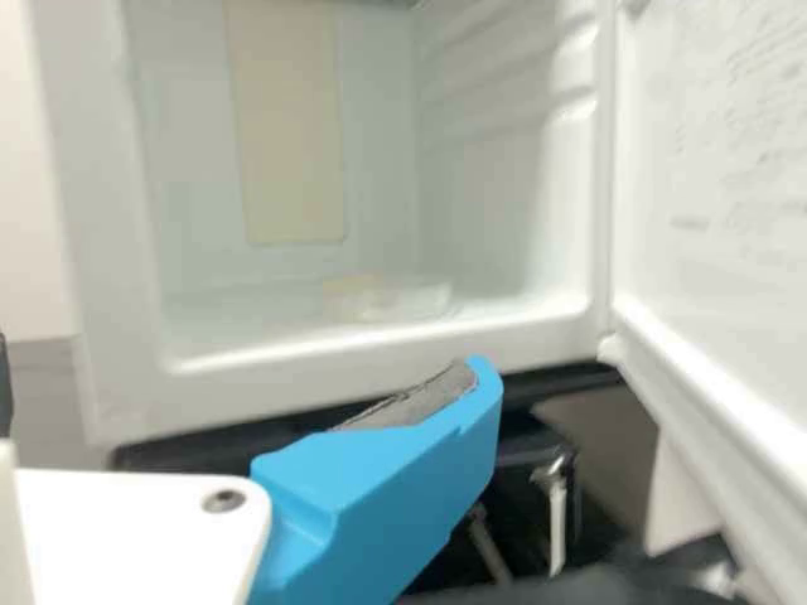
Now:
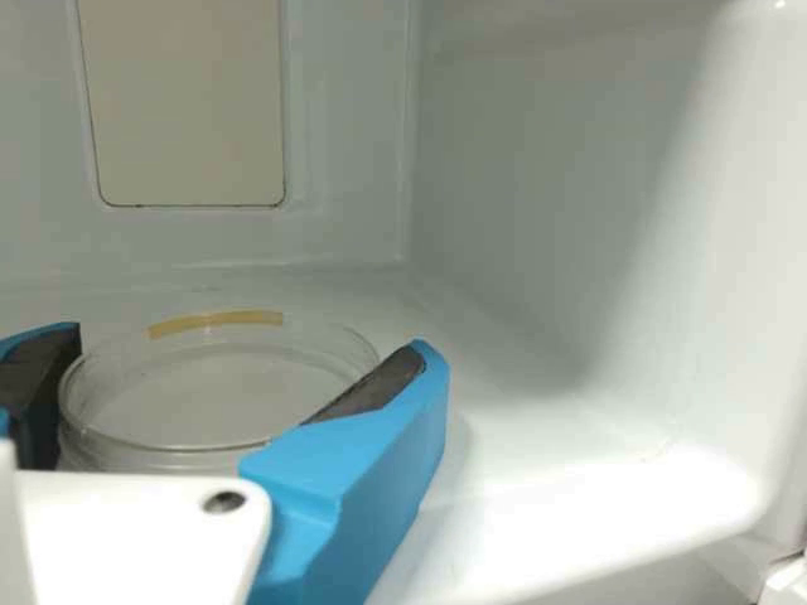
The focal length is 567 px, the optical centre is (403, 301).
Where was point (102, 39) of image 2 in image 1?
[250, 163]
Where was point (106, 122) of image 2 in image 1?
[249, 206]
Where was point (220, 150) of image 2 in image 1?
[308, 217]
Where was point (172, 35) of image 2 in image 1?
[284, 159]
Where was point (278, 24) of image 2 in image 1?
[338, 150]
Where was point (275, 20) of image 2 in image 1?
[337, 148]
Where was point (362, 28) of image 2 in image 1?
[381, 148]
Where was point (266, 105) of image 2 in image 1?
[333, 191]
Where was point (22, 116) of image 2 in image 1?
[206, 205]
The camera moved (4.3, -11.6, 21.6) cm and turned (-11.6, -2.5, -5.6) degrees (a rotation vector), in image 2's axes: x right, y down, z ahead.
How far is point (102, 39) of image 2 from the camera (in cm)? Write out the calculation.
Same point in image 1: (250, 163)
Lens distortion: small
Corrected for the turn = (250, 163) rotated by (11.6, 2.5, 5.6) degrees = (287, 21)
Shift in x = 287 − 102 = 185 px
Pixels from centre = 287 − 403 = -116 px
Depth = (focal length × move right − pixels from centre × move ahead) ÷ shift = (567 × 4.3 − (-116) × 21.6) ÷ 185 = (2438.1 − (-2505.6)) ÷ 185 = 4943.7 ÷ 185 = 26.7 cm
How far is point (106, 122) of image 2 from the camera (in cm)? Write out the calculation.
Same point in image 1: (249, 206)
Lens distortion: small
Corrected for the turn = (249, 206) rotated by (11.6, 2.5, 5.6) degrees = (283, 69)
Shift in x = 283 − 106 = 177 px
Pixels from centre = 283 − 403 = -120 px
Depth = (focal length × move right − pixels from centre × move ahead) ÷ shift = (567 × 4.3 − (-120) × 21.6) ÷ 177 = (2438.1 − (-2592)) ÷ 177 = 5030.1 ÷ 177 = 28.4 cm
